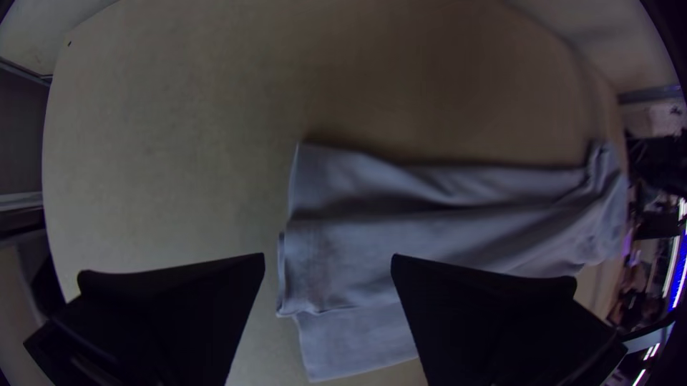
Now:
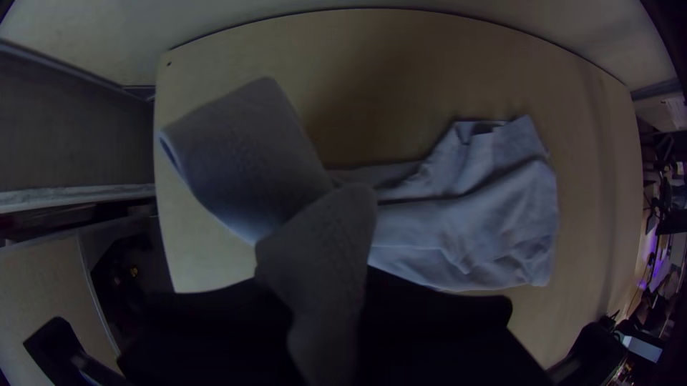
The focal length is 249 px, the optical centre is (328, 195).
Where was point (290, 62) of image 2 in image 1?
[189, 22]
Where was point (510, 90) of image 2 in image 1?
[505, 72]
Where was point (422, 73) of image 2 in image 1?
[384, 34]
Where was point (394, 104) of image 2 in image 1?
[336, 74]
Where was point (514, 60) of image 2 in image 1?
[506, 37]
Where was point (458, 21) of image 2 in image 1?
out of view
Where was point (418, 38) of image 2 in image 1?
out of view
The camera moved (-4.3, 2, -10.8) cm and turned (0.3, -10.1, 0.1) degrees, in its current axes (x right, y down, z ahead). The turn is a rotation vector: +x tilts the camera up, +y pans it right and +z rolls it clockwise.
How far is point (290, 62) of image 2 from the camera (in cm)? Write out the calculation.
Match in image 1: (189, 22)
Lens distortion: too large to triangulate
Depth by eye ≈ 27.3 cm
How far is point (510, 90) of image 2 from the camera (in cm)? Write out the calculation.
Match in image 1: (505, 72)
Lens distortion: too large to triangulate
Depth by eye ≈ 26.7 cm
